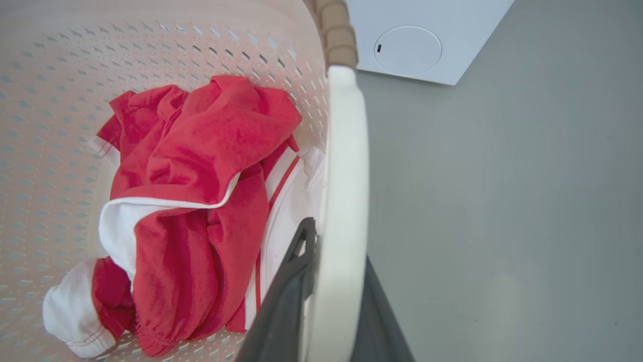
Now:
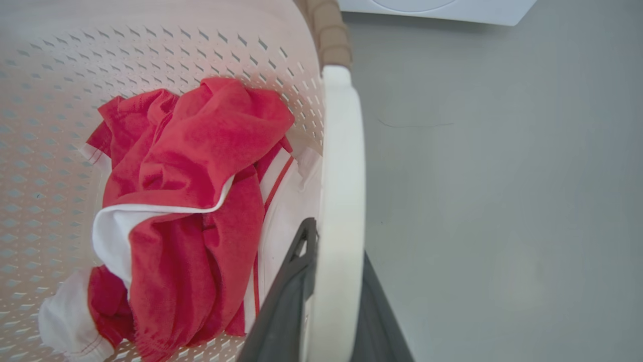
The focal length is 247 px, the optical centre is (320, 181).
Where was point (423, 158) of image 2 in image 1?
[405, 133]
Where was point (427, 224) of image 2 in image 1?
[404, 167]
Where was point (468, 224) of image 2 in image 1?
[426, 168]
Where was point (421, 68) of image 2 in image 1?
[407, 87]
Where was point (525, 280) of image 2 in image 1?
[454, 197]
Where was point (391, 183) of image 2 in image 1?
[387, 144]
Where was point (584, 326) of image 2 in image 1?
[485, 223]
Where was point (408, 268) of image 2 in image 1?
[393, 187]
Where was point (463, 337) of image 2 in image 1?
[420, 224]
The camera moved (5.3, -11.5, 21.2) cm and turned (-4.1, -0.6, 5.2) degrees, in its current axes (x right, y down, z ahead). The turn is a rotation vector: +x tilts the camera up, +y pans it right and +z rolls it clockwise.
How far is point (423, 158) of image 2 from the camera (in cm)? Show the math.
Match in image 1: (405, 133)
Lens distortion: small
Corrected for the turn = (405, 133) rotated by (4.1, 0.6, -5.2) degrees = (404, 106)
Disparity in y = 106 - 158 = -52 px
Pixels from centre = 106 - 181 = -75 px
Depth = (focal length · move down - pixels from centre · move ahead) / disparity = (247 · (-11.5) - (-75) · 21.2) / (-52) = (-2840.5 - (-1590)) / (-52) = -1250.5 / (-52) = 24.0 cm
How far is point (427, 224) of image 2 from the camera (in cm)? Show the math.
Match in image 1: (404, 167)
Lens distortion: small
Corrected for the turn = (404, 167) rotated by (4.1, 0.6, -5.2) degrees = (405, 141)
Disparity in y = 141 - 224 = -83 px
Pixels from centre = 141 - 181 = -40 px
Depth = (focal length · move down - pixels from centre · move ahead) / disparity = (247 · (-11.5) - (-40) · 21.2) / (-83) = (-2840.5 - (-848)) / (-83) = -1992.5 / (-83) = 24.0 cm
